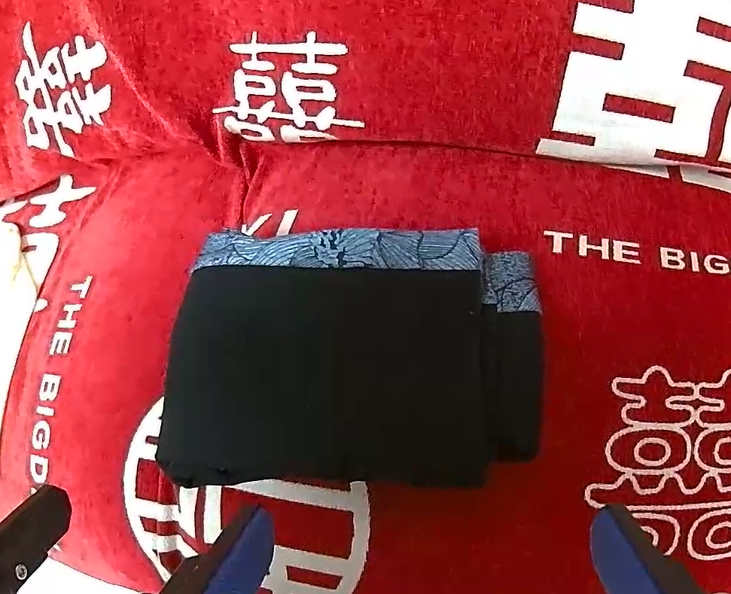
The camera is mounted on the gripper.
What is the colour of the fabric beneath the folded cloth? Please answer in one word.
Red
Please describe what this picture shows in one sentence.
A folded piece of dark cloth with a blue patterned band lies on red fabric decorated with white characters and lettering, with parts of a gripper visible at the lower edge.
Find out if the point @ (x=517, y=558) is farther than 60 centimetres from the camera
No
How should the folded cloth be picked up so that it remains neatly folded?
Grip all of its layers together and lift it slowly while keeping it level.
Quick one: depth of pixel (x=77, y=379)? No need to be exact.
Approx. 46 centimetres
